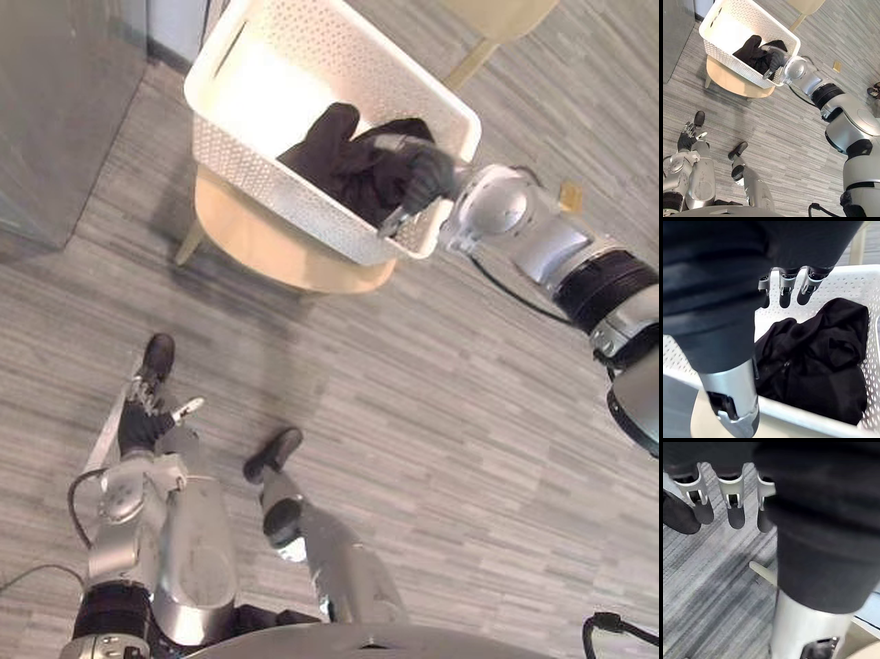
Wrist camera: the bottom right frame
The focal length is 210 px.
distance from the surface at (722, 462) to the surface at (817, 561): 5.0 cm
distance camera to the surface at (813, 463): 5.7 cm
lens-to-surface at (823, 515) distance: 6.2 cm
